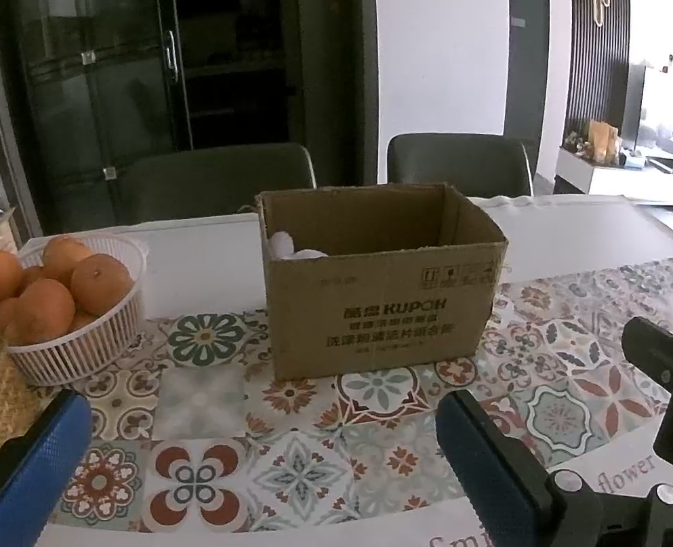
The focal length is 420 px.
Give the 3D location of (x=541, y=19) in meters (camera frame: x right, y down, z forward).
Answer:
(1.599, -1.824, 2.386)

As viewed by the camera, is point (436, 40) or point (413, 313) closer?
point (413, 313)

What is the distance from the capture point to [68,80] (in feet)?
4.16

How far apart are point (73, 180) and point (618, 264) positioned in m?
1.89

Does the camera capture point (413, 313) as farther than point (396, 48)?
No

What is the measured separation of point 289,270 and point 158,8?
1438mm

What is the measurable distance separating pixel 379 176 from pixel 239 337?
1.31 m

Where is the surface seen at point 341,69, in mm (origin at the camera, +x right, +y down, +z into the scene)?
(46, -851, 1604)

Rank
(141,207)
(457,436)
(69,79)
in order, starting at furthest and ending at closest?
(69,79), (141,207), (457,436)

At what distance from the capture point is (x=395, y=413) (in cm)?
39.6

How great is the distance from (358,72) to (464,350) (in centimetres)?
135.4

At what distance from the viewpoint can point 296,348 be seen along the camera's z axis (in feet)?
1.31

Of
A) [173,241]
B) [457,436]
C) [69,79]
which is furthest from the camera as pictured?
[69,79]

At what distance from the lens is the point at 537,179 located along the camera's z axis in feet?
9.71

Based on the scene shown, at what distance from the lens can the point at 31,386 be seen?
1.245 ft

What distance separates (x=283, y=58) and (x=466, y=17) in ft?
2.54

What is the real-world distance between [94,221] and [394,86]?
139.7cm

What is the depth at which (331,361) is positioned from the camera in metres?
0.42

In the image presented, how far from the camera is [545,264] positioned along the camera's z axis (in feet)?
2.10

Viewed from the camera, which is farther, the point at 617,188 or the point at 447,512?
the point at 617,188

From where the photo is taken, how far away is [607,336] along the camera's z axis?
490mm

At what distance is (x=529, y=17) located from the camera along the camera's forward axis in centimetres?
238.1

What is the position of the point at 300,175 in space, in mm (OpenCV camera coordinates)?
(-65, -187, 776)
